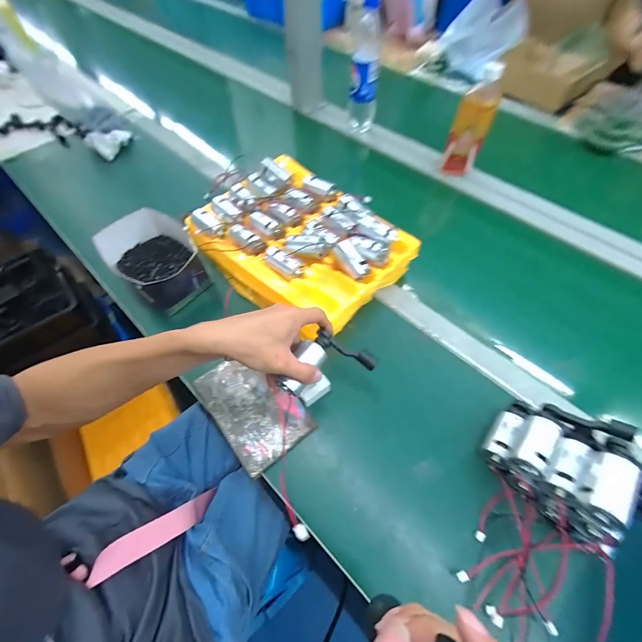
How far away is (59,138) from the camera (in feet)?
2.377

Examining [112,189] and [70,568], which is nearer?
[70,568]

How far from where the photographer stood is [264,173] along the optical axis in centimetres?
54.1

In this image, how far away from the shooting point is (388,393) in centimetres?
43.5

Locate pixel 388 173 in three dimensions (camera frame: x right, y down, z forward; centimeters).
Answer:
(16.3, -35.8, 73.5)

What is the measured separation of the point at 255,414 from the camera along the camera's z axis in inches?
15.25

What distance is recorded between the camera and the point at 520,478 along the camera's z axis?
0.331m

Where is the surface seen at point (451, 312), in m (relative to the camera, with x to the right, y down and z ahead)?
(0.322, -0.022, 0.747)

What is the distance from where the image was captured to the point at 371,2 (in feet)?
2.000

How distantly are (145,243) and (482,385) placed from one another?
573 mm

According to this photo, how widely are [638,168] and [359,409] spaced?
38.44 inches

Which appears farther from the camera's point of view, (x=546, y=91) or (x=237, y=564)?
(x=546, y=91)

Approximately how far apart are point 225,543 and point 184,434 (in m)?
0.178

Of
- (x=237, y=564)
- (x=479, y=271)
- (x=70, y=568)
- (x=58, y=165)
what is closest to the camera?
(x=70, y=568)

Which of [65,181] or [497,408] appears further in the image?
[65,181]

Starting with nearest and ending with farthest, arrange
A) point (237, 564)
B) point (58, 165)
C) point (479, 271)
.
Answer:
point (237, 564) < point (479, 271) < point (58, 165)

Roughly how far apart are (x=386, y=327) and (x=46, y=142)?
3.019 ft

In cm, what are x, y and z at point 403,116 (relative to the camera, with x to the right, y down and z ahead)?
(29.0, -72.2, 107.0)

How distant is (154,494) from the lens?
0.444 m

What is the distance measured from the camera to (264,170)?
545mm

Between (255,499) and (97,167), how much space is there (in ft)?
2.825

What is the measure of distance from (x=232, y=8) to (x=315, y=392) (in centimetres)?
147.8

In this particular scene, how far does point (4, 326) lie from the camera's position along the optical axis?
2.268 feet
